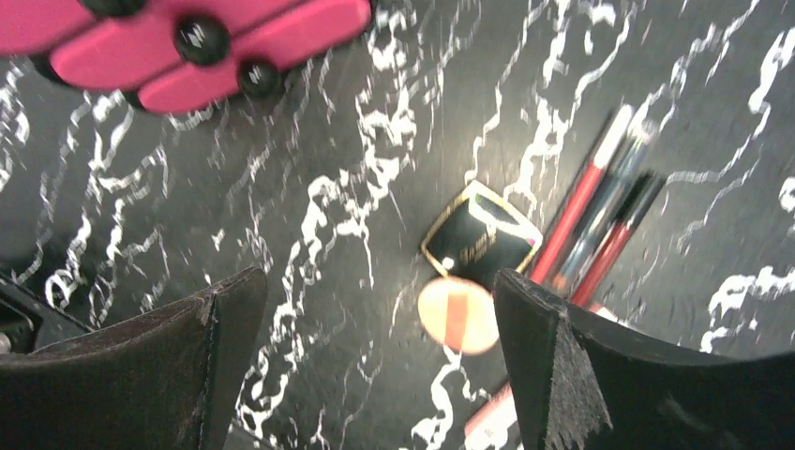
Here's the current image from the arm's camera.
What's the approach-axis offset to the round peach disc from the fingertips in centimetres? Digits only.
5.1
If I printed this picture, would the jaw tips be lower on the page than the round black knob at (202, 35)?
yes
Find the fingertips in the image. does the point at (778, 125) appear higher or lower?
higher
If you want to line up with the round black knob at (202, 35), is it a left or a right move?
left
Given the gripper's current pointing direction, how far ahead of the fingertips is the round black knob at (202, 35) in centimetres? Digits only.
13.9
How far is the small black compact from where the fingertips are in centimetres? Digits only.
13.9
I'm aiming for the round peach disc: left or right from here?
right
